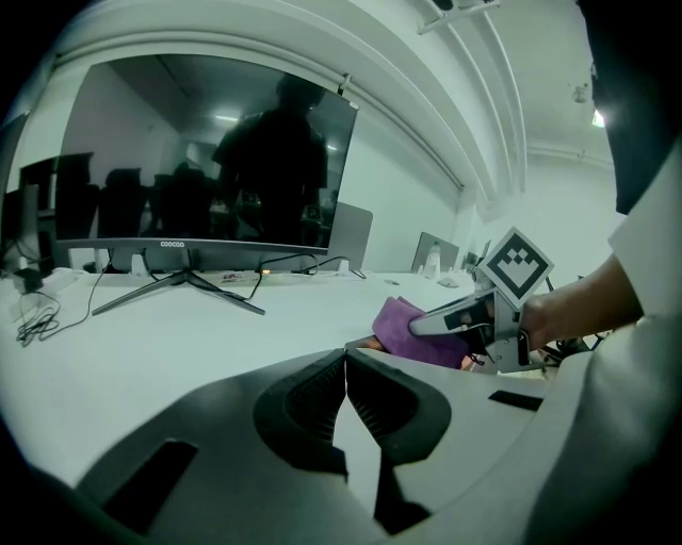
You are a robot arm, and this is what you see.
Give me the depth of the cloth. Use cm. Leave out the unit. 23.1
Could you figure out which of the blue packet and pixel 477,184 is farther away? No blue packet in this image.
Could you tell me how far apart pixel 231,323 and pixel 263,248 really are? Use cm. Leave out the unit. 14.7
